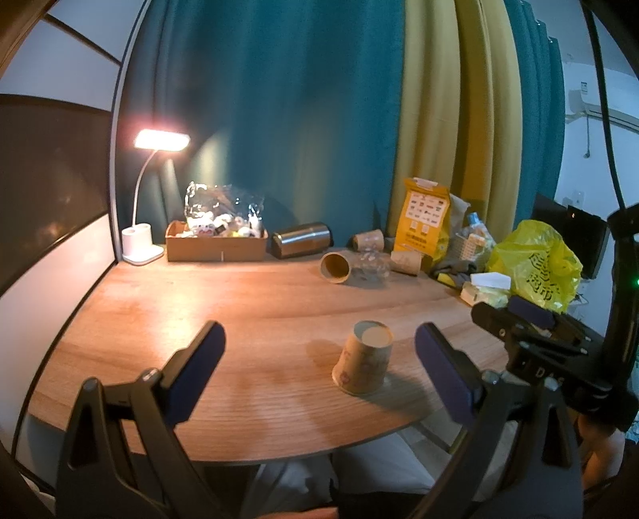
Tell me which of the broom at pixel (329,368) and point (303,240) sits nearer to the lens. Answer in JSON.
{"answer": null}

Where in the image can you see a printed paper cup? Answer in JSON.
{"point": [362, 359]}

Locate the wooden table and estimate the distance from the camera (millimeters). Answer in JSON.
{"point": [248, 304], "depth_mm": 431}

From the camera, how far is point (245,67), in millimeters? Answer in JSON.
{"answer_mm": 464}

